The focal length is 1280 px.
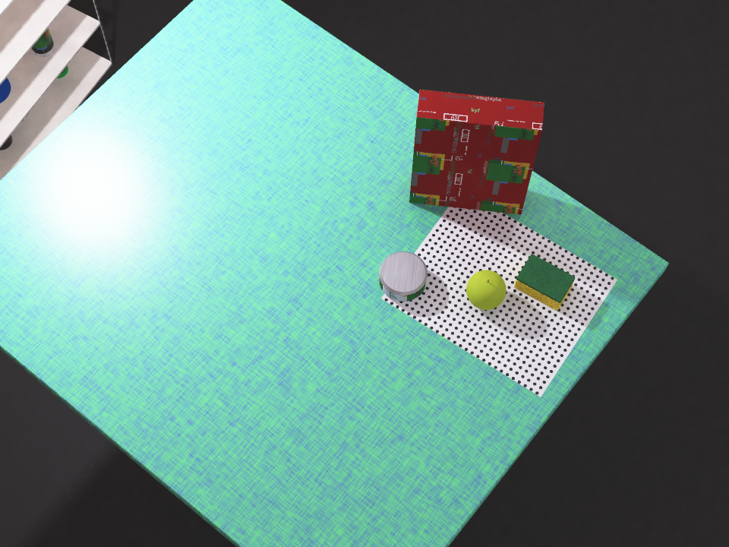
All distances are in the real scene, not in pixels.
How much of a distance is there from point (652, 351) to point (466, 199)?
1013 mm

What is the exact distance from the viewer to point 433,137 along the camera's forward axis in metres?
2.125

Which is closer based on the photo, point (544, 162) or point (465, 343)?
point (465, 343)

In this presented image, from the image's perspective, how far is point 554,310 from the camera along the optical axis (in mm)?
2248

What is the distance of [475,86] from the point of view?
11.269 feet

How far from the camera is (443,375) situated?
7.199 ft

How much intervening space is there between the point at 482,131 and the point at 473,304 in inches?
12.29

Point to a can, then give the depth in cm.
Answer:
(402, 276), 223.5 cm

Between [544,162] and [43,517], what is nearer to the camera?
[43,517]

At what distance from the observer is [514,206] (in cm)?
230.3

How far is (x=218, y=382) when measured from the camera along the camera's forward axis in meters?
2.185

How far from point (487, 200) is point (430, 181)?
11.6 cm

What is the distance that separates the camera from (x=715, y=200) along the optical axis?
329.2 cm

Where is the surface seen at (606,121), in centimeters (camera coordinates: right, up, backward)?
(64.0, 40.1, -339.1)

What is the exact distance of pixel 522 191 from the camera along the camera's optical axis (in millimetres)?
2254

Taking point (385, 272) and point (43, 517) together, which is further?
point (43, 517)

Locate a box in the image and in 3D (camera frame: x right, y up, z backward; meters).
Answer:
(474, 151), at (0.185, 0.204, -2.151)

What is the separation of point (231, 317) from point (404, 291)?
30.4cm

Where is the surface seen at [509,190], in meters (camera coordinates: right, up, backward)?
(0.254, 0.146, -2.254)
